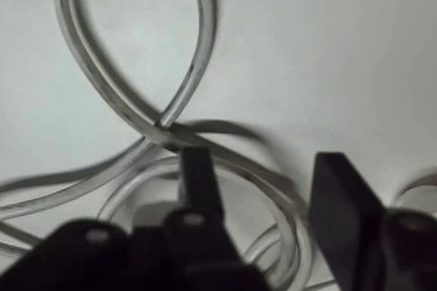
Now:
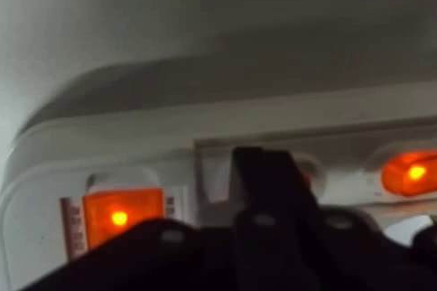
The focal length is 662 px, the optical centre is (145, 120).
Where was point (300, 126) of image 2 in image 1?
out of view
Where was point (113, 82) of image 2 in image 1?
out of view
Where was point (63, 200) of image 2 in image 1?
out of view
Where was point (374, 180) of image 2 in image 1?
out of view
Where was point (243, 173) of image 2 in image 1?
on the gripper
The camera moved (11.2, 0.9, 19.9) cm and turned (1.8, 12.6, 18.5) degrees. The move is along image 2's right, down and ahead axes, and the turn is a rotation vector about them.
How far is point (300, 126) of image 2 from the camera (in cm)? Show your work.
Same point in image 1: out of view, so can't triangulate
Estimated depth ~ 17.7 cm
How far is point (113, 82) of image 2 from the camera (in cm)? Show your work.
Same point in image 1: out of view, so can't triangulate
Estimated depth ~ 20.5 cm
